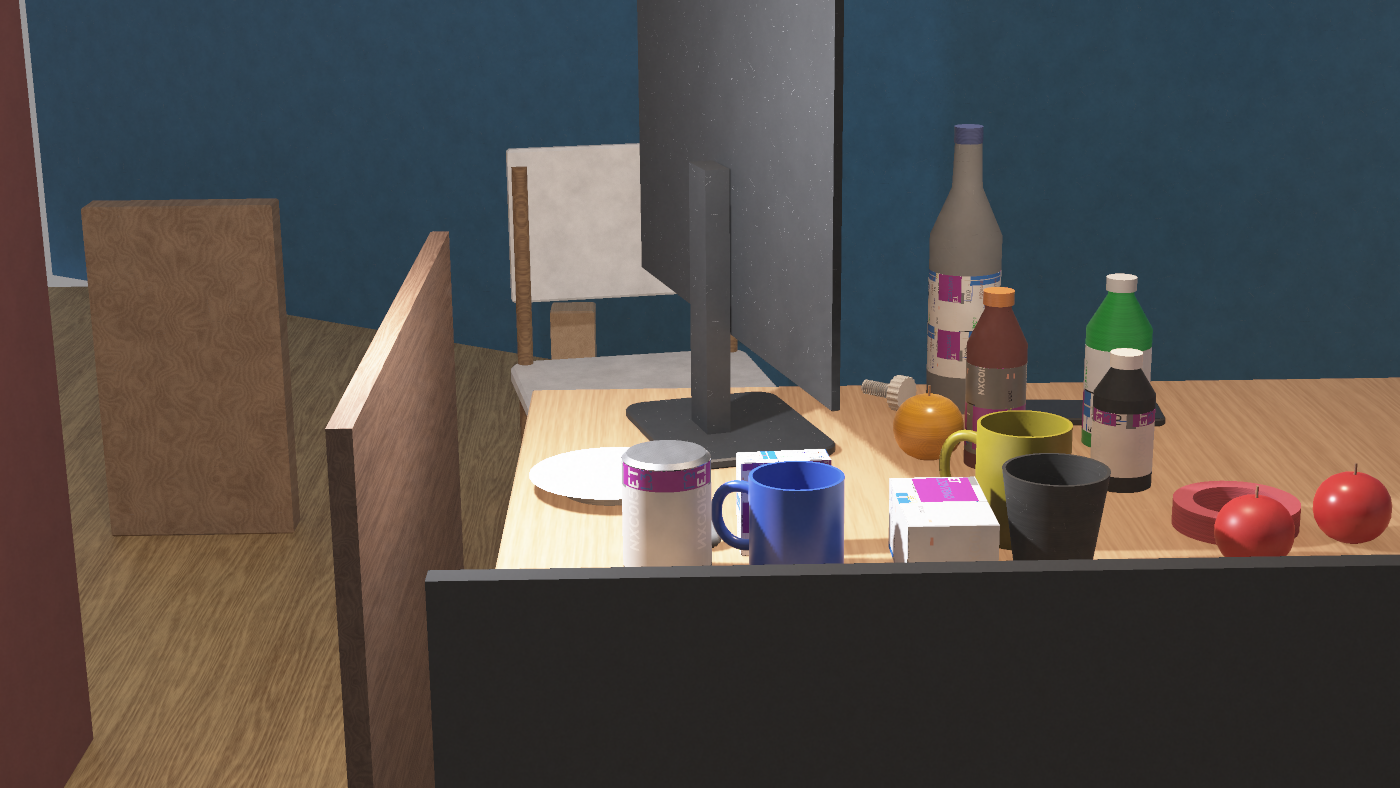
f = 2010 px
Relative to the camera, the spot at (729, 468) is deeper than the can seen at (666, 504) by 0.34 m.
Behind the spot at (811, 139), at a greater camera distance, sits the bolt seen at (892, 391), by 0.38 m.
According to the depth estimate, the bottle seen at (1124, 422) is 1.87 m from the camera.
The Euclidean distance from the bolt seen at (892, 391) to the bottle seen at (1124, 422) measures 0.33 m.
